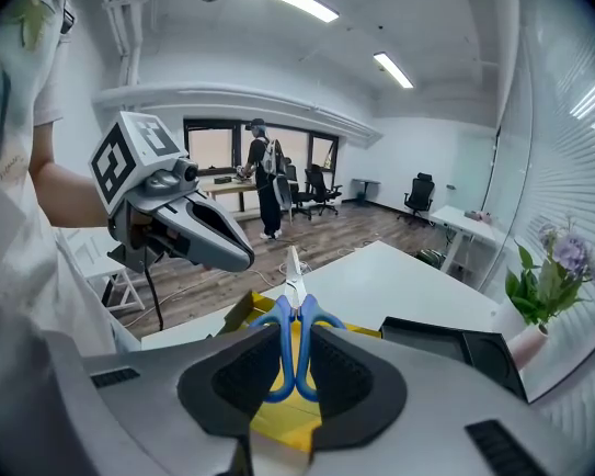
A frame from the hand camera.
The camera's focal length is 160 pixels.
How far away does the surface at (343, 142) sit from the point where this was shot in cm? 394
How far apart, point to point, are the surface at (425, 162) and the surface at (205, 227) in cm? 459
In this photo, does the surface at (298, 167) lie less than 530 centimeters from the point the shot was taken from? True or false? true
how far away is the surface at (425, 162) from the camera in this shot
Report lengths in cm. 310
